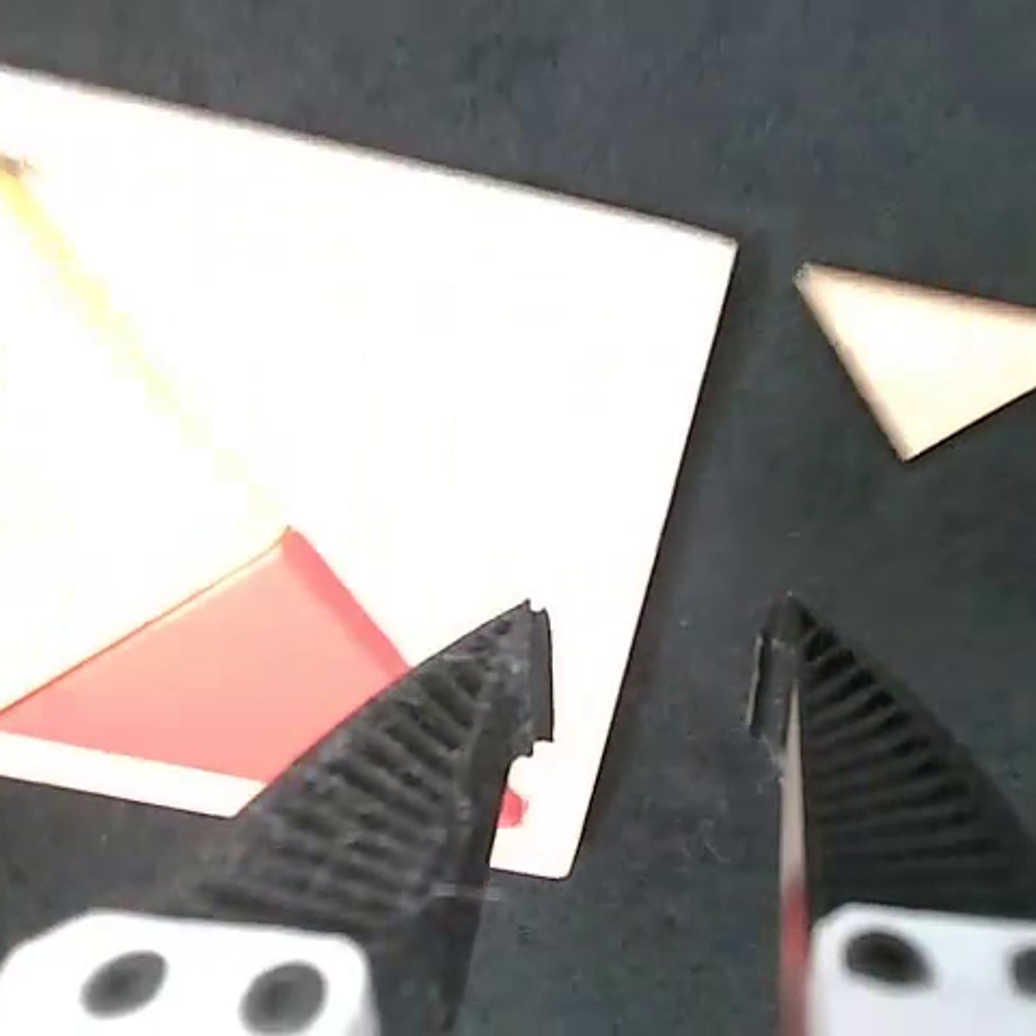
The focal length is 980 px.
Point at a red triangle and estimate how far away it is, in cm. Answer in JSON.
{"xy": [216, 683], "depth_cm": 17.3}
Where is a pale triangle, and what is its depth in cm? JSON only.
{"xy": [950, 344], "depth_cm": 14.7}
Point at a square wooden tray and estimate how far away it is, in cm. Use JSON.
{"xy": [370, 326], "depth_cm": 15.3}
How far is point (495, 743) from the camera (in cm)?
11.0
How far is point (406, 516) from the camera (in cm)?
16.4
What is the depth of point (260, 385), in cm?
15.6
